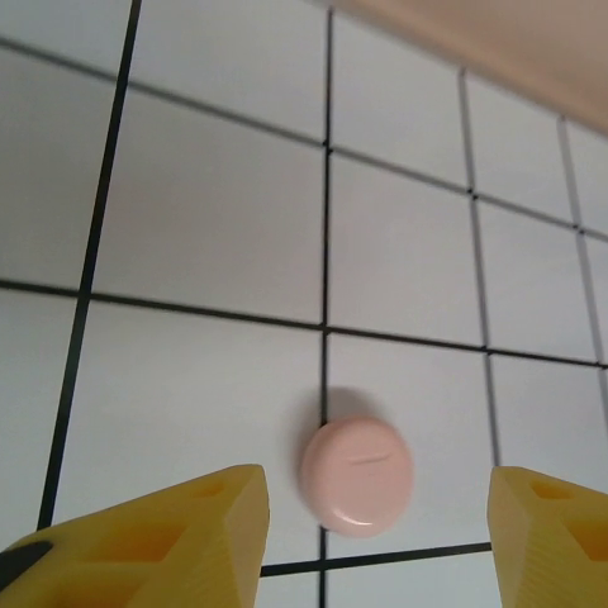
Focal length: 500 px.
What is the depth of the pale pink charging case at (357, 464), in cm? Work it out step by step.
Real span ≈ 4.7 cm
Edge pixels: (357, 418), (357, 536)
Span in the image = 536 - 418 = 118 px
Distance from the camera = focal length · real span / span in the image = 500 · 4.7 / 118 = 19.9 cm
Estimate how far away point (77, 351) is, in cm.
18.1
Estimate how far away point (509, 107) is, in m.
0.361
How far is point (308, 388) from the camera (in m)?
0.222
